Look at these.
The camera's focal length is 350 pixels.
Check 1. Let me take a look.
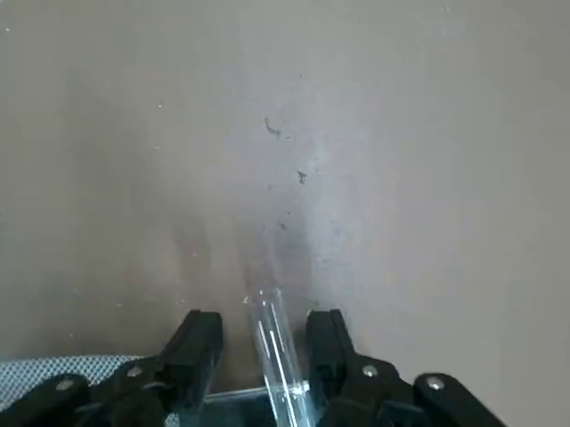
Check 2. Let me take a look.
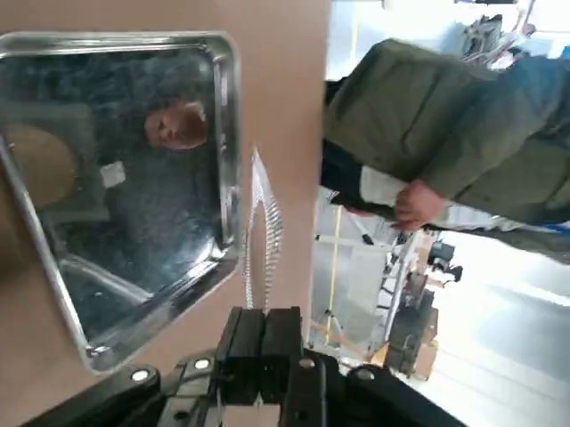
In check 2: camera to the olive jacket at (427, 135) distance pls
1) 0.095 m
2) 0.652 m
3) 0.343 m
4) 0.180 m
2
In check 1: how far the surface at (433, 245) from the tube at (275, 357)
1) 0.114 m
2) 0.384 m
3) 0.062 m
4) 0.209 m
1
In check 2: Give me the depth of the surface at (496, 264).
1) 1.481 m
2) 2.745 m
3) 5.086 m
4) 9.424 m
3
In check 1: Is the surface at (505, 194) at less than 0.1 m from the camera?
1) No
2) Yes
1
